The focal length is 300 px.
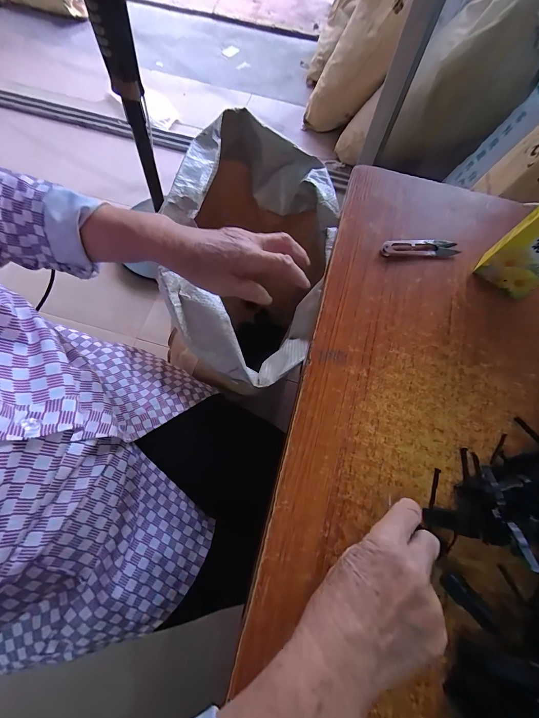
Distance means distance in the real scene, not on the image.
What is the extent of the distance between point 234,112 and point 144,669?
112.1 centimetres

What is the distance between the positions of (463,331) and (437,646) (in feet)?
0.976

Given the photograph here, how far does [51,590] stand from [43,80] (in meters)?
2.219

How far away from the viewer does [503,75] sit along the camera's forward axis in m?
0.828

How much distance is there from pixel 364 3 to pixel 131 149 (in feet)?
3.275

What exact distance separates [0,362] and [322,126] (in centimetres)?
148.6

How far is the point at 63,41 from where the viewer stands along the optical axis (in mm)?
1464

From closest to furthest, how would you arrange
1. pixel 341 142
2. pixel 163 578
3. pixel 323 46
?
1. pixel 163 578
2. pixel 341 142
3. pixel 323 46

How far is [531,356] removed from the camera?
347mm

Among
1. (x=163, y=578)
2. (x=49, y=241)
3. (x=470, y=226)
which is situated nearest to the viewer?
(x=49, y=241)

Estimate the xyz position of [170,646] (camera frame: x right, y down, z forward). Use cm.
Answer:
(-23.7, 69.1, 71.4)

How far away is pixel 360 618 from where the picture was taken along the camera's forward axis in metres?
0.194

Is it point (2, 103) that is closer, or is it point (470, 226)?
point (470, 226)

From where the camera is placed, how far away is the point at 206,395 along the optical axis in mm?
432

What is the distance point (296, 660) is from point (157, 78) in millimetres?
1895

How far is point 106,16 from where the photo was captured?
0.536 meters

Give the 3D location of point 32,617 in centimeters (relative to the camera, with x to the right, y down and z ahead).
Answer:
(-23.0, 25.1, 28.8)

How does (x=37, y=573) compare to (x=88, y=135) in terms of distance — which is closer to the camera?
(x=37, y=573)

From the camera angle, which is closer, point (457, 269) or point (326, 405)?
point (326, 405)

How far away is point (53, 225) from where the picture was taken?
28.0 centimetres

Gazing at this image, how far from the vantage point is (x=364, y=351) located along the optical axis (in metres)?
0.342

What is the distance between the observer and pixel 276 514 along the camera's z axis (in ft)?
0.931

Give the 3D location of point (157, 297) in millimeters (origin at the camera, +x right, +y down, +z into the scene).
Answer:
(-378, -209, 1004)
